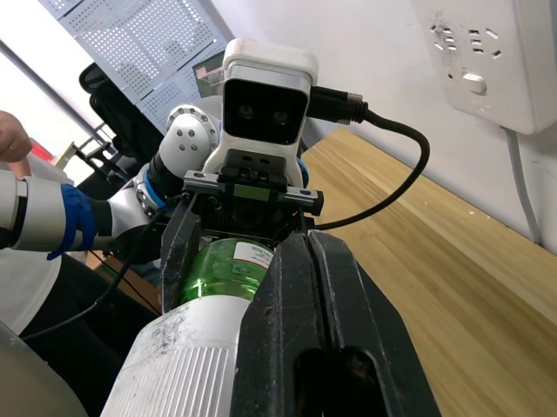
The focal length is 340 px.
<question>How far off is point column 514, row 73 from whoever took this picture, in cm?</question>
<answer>19.3 centimetres.</answer>
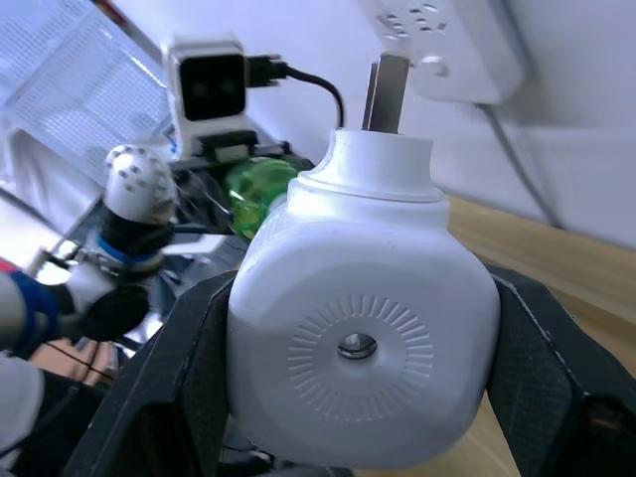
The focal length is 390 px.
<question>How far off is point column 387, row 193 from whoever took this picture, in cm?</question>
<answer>7.9 centimetres.</answer>
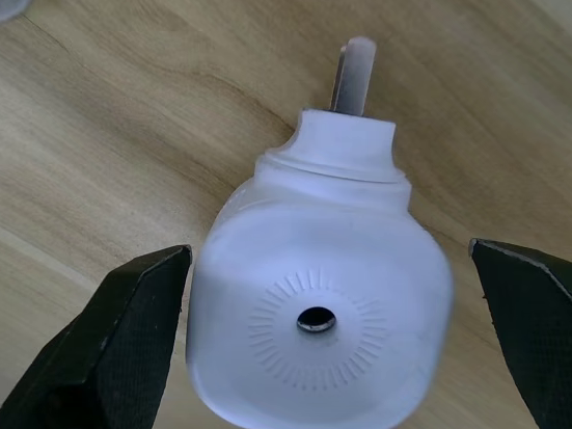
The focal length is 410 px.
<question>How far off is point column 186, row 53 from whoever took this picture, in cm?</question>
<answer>10.6 centimetres.</answer>
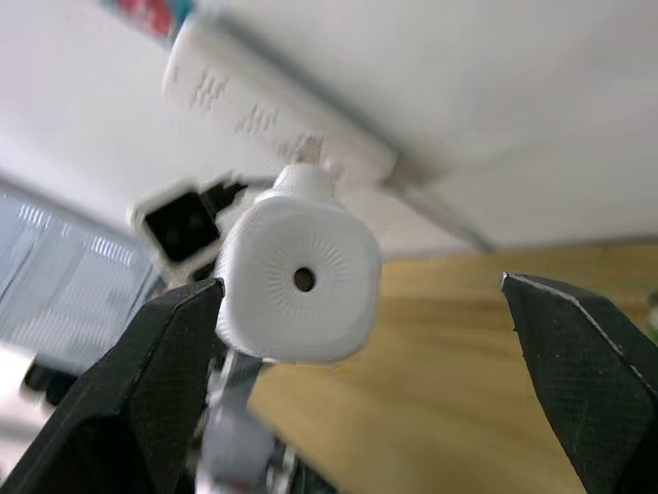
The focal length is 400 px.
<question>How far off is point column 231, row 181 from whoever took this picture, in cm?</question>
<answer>26.6 centimetres.</answer>
